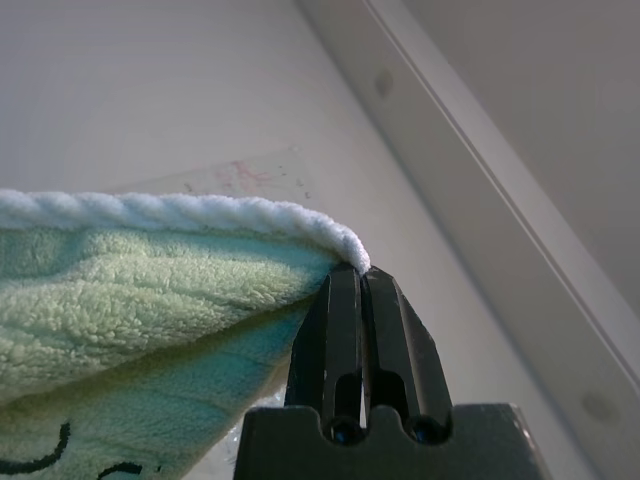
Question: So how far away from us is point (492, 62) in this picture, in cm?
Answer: 131 cm

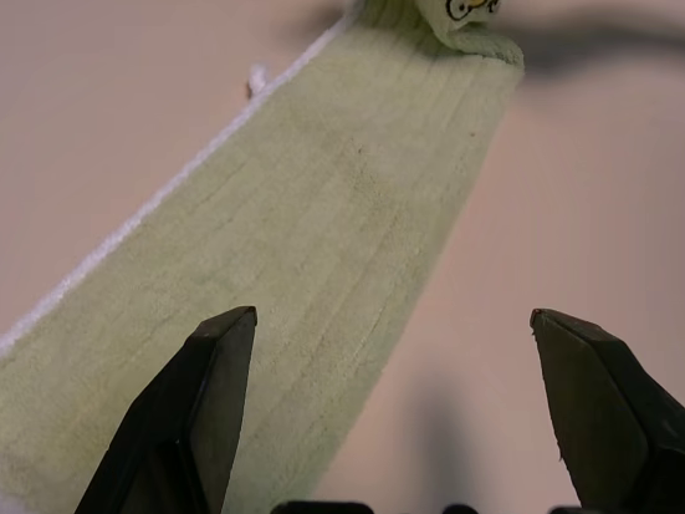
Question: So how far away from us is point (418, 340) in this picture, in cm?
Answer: 18 cm

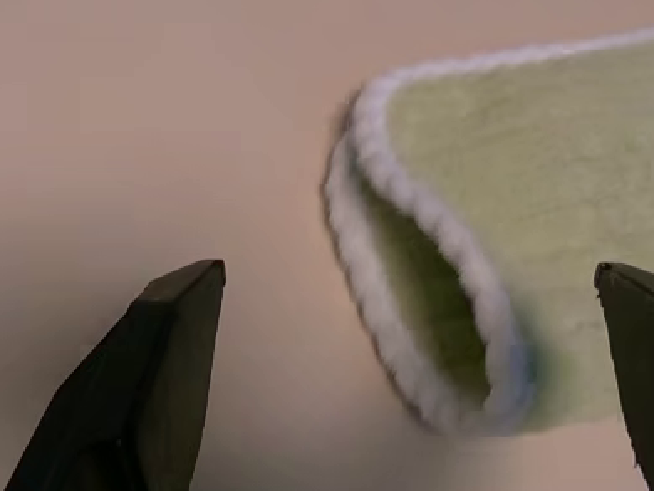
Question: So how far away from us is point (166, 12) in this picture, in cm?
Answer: 19 cm

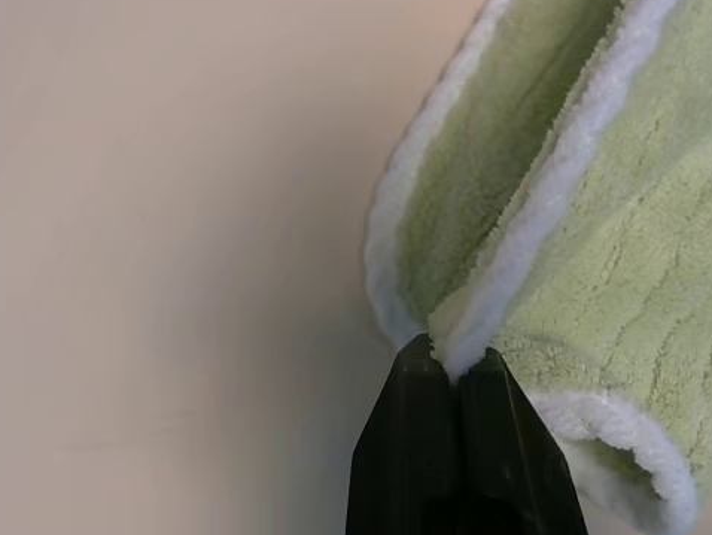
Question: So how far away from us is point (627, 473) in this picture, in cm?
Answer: 14 cm

